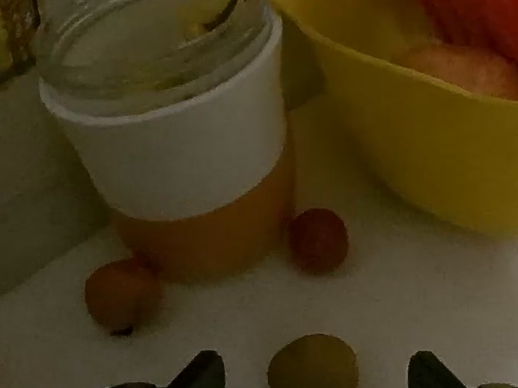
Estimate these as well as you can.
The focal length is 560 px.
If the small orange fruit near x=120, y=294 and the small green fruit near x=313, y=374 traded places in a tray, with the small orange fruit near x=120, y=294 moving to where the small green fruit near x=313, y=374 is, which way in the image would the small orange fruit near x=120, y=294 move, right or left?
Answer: right
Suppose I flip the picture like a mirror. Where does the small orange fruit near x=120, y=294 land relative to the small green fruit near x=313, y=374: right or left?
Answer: right
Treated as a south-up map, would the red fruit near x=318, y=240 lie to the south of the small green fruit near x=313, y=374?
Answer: yes
